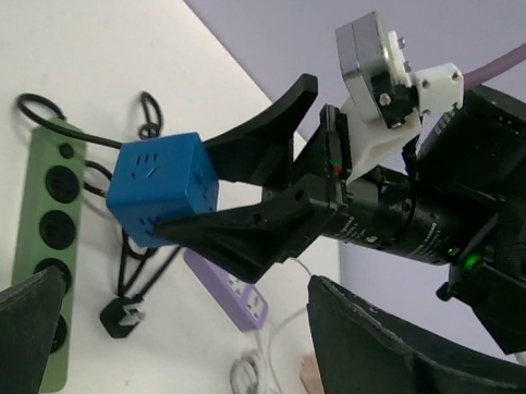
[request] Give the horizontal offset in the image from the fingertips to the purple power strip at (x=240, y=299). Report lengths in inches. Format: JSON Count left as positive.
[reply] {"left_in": -2.2}
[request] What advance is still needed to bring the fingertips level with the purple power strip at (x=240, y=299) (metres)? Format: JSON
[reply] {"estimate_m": 0.214}
